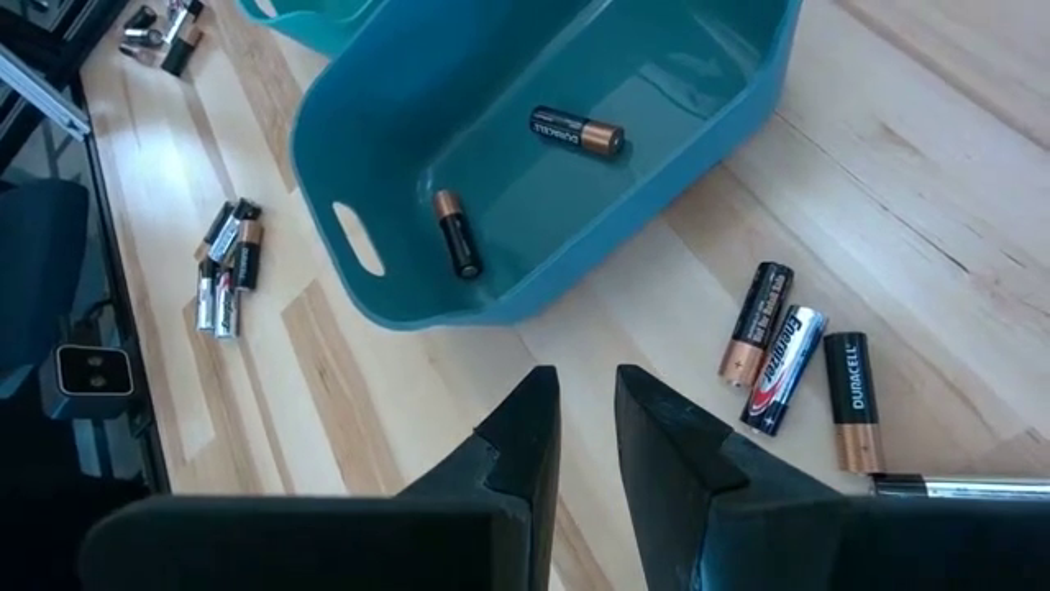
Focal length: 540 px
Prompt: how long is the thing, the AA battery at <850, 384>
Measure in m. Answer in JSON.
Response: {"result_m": 0.047}

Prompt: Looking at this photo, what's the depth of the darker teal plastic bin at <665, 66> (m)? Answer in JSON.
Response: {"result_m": 0.255}

